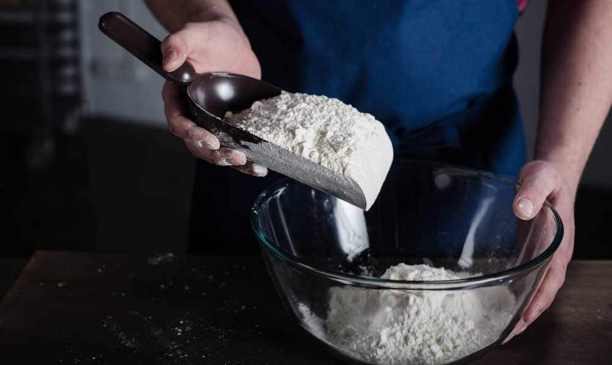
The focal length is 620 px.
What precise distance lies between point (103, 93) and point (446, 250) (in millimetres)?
2566

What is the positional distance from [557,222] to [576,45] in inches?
14.4

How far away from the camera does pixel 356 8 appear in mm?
833

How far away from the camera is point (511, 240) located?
72 cm

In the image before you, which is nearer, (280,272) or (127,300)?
(280,272)

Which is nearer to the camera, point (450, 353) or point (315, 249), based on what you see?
point (450, 353)

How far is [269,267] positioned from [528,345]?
29 centimetres

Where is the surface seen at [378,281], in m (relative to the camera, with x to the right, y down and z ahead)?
(0.06, 0.08, 0.51)

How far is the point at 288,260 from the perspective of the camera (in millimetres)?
554

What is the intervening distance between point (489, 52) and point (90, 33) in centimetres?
241

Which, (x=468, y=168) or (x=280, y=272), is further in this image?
(x=468, y=168)

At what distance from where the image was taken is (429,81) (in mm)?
871

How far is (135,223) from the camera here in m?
2.13

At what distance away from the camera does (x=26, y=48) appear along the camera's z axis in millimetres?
2658

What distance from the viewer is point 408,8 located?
0.83 meters

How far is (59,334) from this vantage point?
0.66m

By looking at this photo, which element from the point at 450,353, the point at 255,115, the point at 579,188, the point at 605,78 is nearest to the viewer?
the point at 450,353

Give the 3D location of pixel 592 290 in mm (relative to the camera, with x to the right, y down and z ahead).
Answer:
(347, 131, 752)

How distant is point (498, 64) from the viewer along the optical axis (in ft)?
3.04

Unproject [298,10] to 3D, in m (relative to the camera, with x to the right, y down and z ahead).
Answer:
(-0.01, -0.24, 0.85)

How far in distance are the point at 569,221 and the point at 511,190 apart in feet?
0.26

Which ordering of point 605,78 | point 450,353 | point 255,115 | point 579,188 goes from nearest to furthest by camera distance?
point 450,353 < point 255,115 < point 605,78 < point 579,188

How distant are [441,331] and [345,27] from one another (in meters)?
0.45
